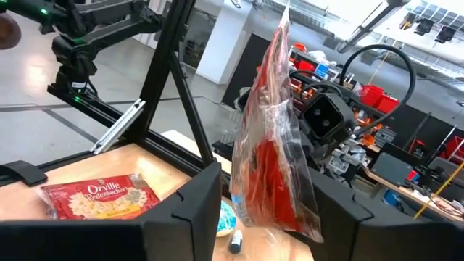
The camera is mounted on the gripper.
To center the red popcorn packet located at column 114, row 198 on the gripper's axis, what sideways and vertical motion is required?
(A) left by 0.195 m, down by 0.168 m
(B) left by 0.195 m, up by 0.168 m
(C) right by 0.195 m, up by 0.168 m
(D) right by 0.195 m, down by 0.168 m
(A)
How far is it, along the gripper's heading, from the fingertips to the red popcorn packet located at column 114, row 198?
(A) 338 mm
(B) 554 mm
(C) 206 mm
(C)
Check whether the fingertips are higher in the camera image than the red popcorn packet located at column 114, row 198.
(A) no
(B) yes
(B)
